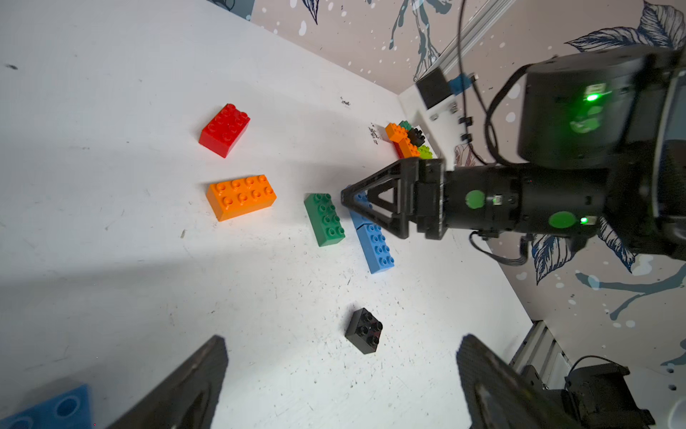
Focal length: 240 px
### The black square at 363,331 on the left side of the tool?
No.

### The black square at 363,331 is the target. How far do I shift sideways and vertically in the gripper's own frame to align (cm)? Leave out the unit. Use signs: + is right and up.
[2.4, -13.9]

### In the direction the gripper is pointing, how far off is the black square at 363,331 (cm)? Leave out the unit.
11.4

